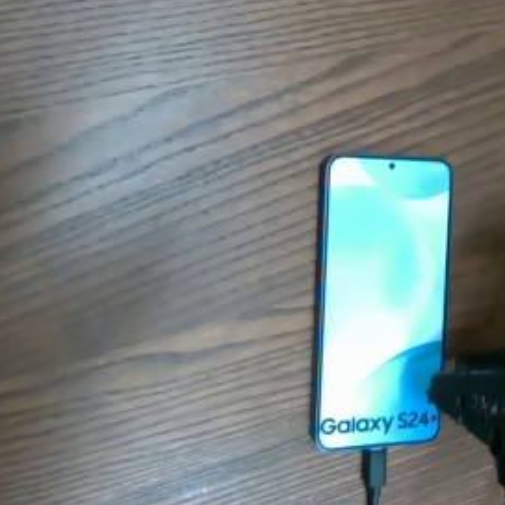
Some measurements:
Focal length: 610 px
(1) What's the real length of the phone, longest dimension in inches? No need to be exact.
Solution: 6 in.
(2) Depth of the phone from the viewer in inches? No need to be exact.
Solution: 13 in.
